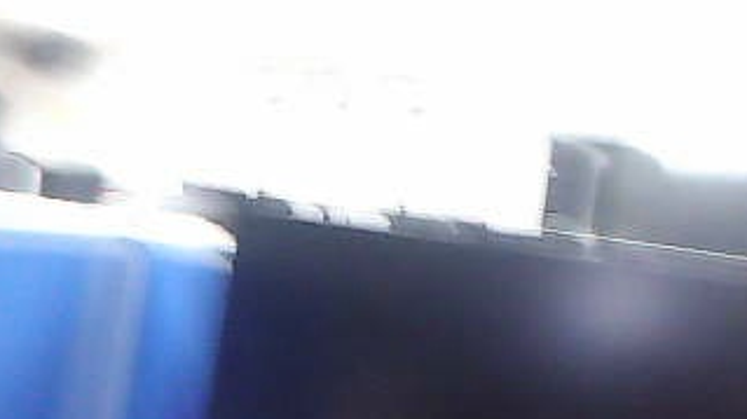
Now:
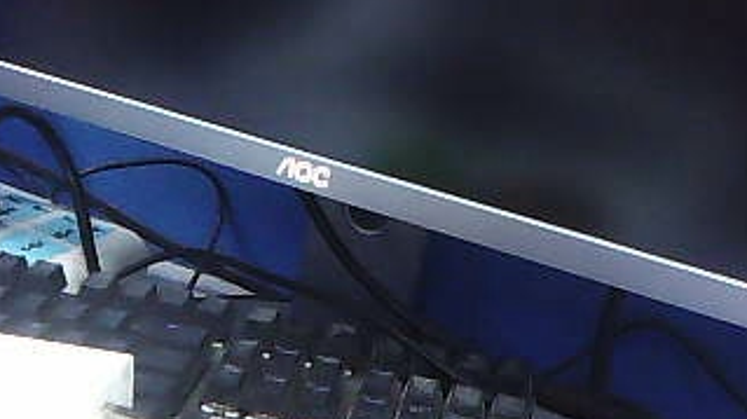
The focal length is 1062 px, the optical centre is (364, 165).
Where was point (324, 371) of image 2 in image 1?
out of view
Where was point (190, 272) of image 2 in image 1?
out of view
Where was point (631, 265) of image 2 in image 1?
out of view
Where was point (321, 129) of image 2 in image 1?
out of view
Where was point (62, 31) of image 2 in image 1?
out of view
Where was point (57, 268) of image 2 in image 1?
out of view
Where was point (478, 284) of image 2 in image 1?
out of view
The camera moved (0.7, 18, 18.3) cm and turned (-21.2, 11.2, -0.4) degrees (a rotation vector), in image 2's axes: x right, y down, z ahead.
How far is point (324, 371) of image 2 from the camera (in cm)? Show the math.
Same point in image 1: out of view, so can't triangulate
Depth by eye ~ 47.0 cm
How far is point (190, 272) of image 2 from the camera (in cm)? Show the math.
Same point in image 1: out of view, so can't triangulate
Depth by eye ~ 59.9 cm
